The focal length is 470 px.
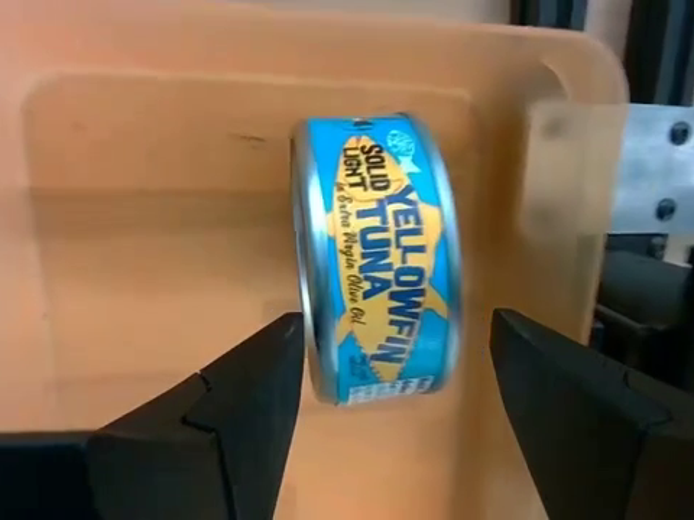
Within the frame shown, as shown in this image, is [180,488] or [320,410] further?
[320,410]

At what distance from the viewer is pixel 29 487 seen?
35mm

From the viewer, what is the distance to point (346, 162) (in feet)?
0.368

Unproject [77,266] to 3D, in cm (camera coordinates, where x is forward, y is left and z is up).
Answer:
(17.5, 9.8, -0.2)

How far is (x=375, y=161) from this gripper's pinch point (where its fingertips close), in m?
0.042

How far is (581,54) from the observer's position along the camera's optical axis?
12.9cm

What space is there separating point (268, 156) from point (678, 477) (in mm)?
154

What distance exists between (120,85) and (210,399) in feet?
0.449

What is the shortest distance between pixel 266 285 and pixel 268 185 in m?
0.039

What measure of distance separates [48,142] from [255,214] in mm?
73

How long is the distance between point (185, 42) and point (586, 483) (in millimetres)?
168

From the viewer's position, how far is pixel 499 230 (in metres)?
0.190

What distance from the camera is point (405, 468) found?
219mm

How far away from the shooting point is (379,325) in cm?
10.8

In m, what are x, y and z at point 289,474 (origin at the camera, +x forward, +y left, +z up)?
(0.209, 0.025, -0.095)

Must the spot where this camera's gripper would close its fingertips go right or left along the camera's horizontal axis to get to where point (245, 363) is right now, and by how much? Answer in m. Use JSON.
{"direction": "left", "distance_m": 0.031}

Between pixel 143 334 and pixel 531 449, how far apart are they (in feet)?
0.492

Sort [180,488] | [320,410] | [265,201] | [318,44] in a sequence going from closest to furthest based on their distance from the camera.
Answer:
[180,488] → [318,44] → [265,201] → [320,410]

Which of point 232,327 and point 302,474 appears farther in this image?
point 302,474

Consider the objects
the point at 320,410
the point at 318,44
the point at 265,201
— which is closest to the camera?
the point at 318,44

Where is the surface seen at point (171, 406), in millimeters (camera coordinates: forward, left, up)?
(65, 24, -20)

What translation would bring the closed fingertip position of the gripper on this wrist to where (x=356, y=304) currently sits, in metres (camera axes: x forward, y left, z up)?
(-0.003, 0.012, 0.008)

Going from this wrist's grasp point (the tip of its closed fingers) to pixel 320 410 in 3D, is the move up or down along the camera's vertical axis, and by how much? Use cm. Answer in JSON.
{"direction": "down", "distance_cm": 4.8}

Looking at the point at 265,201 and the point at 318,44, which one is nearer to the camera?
the point at 318,44

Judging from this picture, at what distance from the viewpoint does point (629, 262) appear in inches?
5.92

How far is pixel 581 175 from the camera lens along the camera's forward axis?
0.143 meters

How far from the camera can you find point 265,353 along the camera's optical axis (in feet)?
0.270
